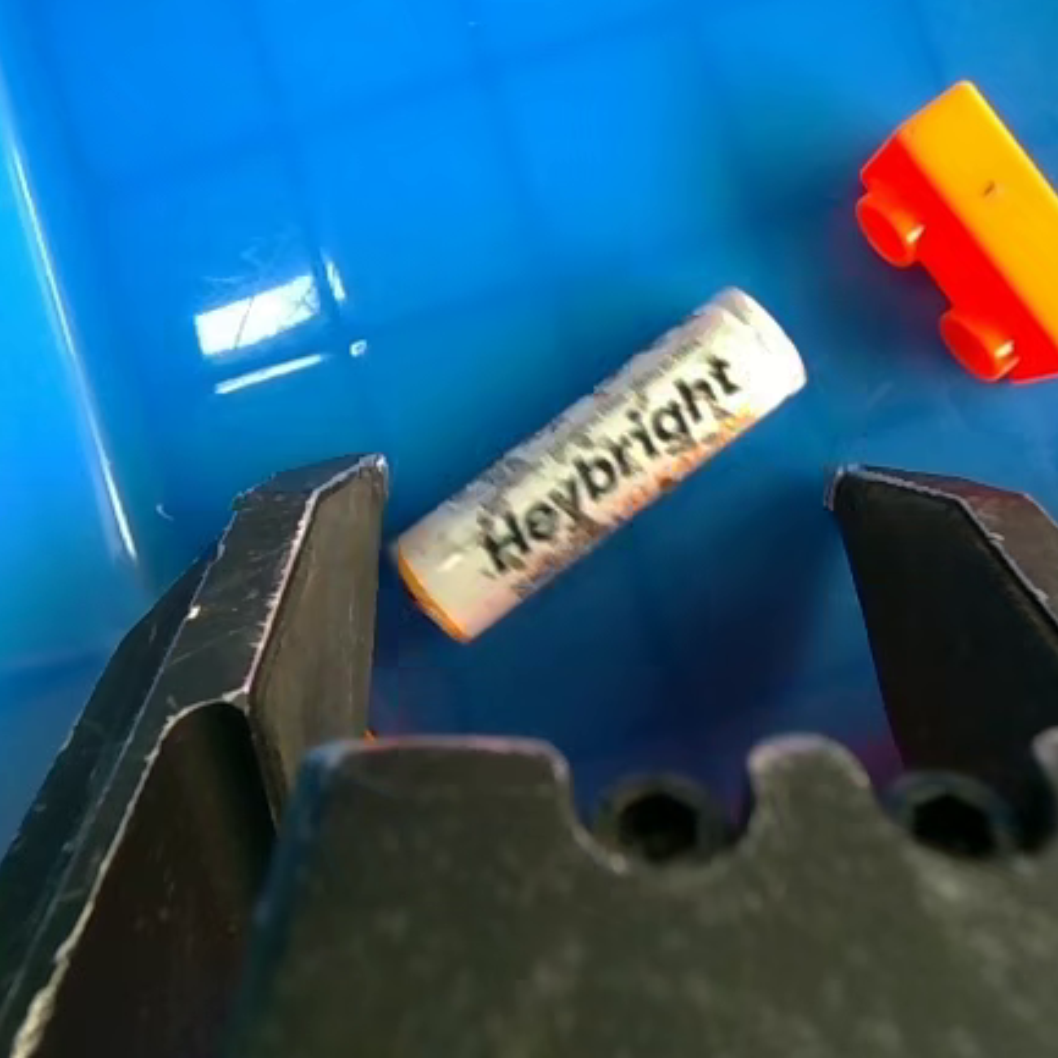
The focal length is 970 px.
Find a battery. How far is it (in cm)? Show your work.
Position in the image: (714, 375)
Edge pixels: (419, 600), (779, 327)
Size in the image = √((779 − 419)² + (600 − 327)²) = 452 px
True size ≈ 4.6 cm
Distance = focal length × true size ÷ size in the image = 970 × 4.6 ÷ 452 = 9.9 cm
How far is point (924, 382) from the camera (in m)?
0.111
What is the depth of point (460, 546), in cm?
9.8
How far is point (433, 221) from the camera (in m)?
0.113
